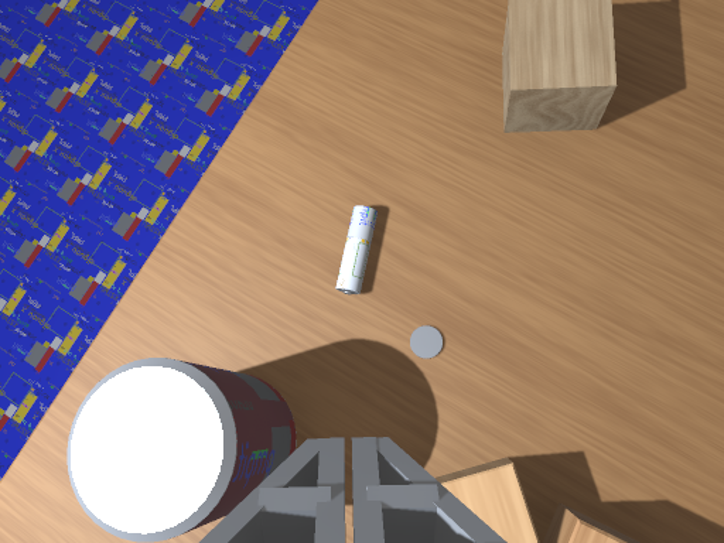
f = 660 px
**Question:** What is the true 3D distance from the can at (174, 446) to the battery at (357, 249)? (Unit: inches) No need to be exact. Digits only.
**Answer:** 6

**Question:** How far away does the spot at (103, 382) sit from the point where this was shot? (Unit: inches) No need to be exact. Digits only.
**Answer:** 11

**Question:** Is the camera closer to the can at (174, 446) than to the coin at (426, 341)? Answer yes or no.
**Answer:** yes

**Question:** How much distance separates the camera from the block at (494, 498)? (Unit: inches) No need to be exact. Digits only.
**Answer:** 12

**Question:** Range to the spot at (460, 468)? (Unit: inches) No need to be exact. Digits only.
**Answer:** 14

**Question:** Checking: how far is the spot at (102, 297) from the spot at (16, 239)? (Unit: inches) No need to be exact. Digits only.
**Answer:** 10

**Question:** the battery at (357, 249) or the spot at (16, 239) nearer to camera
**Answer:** battery at (357, 249)

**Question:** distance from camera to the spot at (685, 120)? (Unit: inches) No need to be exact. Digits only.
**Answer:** 15

